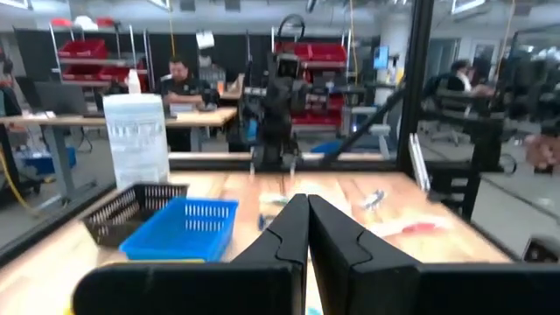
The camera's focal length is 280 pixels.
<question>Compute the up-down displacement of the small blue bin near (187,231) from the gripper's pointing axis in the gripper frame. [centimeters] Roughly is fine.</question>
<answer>Down: 22 centimetres</answer>
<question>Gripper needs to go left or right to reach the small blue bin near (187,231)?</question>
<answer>Left</answer>
